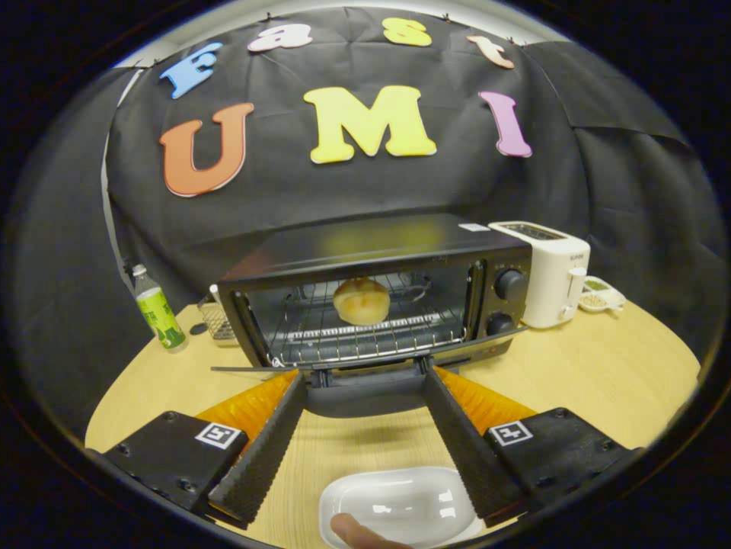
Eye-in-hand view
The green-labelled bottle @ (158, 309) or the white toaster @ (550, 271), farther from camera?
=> green-labelled bottle
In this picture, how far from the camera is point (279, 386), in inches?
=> 4.7
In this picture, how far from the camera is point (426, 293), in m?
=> 0.400
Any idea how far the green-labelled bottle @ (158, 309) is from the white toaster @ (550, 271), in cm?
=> 66.2
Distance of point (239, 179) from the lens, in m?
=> 0.551
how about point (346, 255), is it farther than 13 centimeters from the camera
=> yes
